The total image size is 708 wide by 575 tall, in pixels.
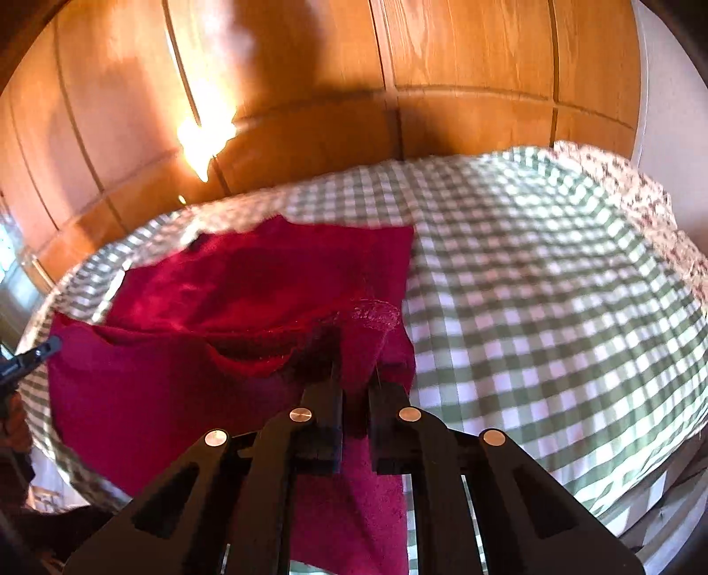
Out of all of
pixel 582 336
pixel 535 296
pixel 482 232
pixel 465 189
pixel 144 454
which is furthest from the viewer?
pixel 465 189

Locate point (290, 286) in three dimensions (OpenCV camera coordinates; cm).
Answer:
(-6.3, -1.3, 26.9)

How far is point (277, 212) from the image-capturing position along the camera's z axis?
0.39 metres

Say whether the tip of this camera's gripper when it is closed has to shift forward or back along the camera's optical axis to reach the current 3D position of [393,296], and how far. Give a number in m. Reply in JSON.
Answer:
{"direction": "forward", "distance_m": 0.120}

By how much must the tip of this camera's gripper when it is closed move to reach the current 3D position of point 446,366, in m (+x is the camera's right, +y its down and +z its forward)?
(0.070, 0.015, 0.070)

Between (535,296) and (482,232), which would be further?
(482,232)

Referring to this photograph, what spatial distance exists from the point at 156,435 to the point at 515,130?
775 millimetres

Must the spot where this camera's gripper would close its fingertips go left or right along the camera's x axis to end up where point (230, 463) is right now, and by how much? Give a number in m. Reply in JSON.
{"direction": "left", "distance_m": 0.036}

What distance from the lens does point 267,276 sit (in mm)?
282

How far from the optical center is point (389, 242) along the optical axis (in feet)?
0.97

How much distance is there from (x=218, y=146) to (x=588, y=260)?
68.3cm

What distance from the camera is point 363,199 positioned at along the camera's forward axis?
1.240 ft

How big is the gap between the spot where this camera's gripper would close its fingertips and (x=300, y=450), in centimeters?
6.4

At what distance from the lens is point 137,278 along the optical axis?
0.34 metres

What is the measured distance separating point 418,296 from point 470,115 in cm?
45.4

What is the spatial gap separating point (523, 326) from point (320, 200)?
1.058 ft

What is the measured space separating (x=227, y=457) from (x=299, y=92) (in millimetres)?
553

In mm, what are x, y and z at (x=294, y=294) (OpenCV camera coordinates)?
(-57, -5, 260)

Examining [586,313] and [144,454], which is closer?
[144,454]

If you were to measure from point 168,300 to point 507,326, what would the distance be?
0.37m

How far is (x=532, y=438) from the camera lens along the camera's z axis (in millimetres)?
149

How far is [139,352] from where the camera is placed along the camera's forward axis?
22.0 cm

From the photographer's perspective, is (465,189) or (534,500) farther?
(465,189)

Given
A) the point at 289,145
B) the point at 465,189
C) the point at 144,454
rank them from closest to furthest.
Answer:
the point at 144,454, the point at 465,189, the point at 289,145

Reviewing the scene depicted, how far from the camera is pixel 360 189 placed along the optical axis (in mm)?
398

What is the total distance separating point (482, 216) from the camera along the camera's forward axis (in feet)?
1.07

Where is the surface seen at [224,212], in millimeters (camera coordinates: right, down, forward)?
(-232, -155, 437)
